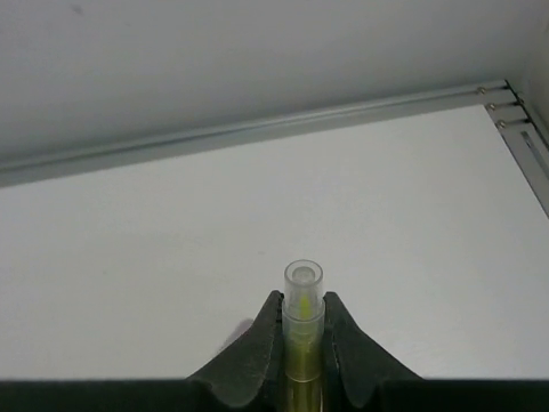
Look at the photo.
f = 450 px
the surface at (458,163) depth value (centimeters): 46.3
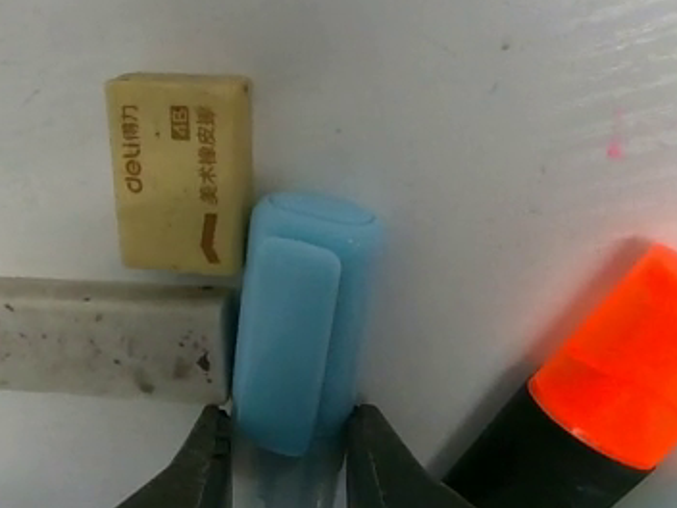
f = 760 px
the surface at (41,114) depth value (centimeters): 13.3
